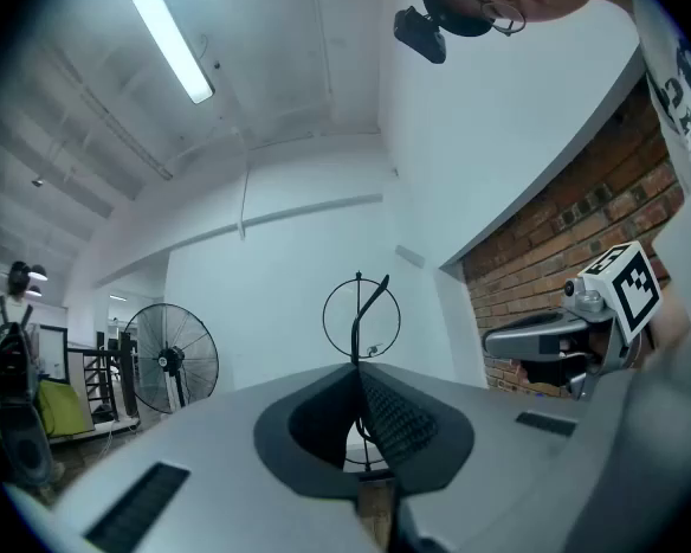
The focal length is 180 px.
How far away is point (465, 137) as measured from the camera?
58.1 cm

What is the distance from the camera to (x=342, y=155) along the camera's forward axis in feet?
5.277

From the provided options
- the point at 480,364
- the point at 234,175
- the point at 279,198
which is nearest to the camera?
the point at 480,364

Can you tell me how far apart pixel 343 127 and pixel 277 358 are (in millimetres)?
2445

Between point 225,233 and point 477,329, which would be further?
point 225,233

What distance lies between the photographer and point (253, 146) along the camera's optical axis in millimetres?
1764

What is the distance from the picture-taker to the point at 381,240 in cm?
138.8

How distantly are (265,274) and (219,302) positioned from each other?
499mm

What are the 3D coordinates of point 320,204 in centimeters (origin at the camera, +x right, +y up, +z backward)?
(-22.3, 62.1, -146.8)

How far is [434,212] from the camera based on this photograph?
1.027 meters

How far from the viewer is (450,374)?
0.941 m

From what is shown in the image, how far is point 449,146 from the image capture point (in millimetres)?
717

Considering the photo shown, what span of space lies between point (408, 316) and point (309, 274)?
807 mm

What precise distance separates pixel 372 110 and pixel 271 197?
1528 mm

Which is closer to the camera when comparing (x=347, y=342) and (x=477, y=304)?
(x=477, y=304)

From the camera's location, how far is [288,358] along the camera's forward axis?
3.958 feet

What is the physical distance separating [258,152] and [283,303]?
1.823 metres

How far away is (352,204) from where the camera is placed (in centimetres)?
150.2

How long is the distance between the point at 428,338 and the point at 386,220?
3.246 feet

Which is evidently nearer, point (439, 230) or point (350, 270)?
point (439, 230)

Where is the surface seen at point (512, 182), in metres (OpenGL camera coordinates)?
(0.574, 0.328, -0.425)

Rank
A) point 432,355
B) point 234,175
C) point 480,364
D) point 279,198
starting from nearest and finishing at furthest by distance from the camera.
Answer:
point 480,364 < point 432,355 < point 279,198 < point 234,175

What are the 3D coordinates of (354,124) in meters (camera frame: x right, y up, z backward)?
(0.080, 1.815, -1.749)
